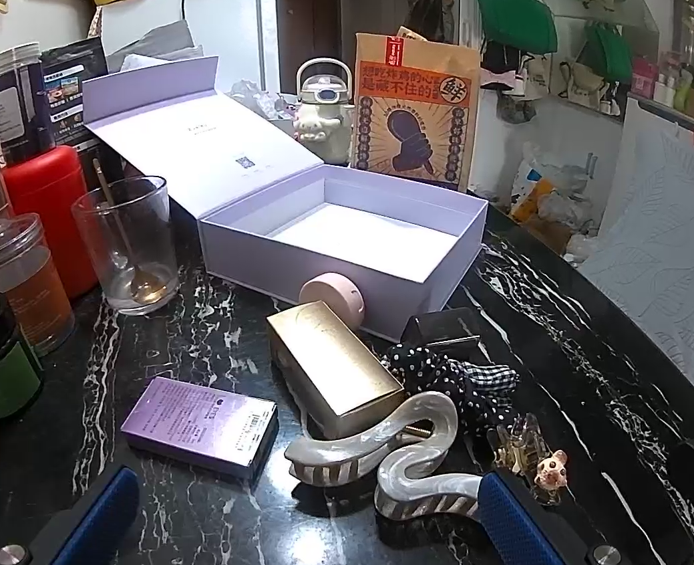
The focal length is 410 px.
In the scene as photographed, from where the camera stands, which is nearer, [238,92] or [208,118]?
[208,118]

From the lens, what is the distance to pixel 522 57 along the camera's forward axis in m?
1.775

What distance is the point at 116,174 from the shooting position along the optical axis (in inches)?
17.62

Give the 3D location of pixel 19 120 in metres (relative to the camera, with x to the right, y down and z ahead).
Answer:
(-0.292, -0.167, 0.269)

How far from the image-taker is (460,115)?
0.468m

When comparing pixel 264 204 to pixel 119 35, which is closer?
pixel 264 204

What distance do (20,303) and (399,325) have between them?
307 mm

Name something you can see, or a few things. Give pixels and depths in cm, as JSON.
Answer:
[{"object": "gold bar-shaped box", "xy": [332, 364], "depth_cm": 23.9}, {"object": "dotted black scrunchie", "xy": [447, 380], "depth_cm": 22.5}, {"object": "red tin", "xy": [49, 209], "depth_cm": 30.2}, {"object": "pig charm", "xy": [554, 472], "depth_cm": 18.1}, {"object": "purple carton", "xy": [202, 426], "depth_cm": 21.9}, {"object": "pink round case", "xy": [332, 296], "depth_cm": 29.4}]

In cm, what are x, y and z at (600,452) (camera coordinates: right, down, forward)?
(18.0, 10.7, 22.6)

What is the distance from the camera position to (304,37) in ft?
11.342

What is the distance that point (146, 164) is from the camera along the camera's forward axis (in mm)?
386

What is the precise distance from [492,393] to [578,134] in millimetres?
2403

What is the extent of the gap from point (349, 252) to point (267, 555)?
315 mm

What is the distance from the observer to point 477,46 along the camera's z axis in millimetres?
1795

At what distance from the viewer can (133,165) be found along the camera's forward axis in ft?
1.248

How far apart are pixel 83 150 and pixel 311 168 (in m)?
0.287

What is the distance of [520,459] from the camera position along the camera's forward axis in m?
0.200

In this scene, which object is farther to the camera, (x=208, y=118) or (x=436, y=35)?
(x=436, y=35)
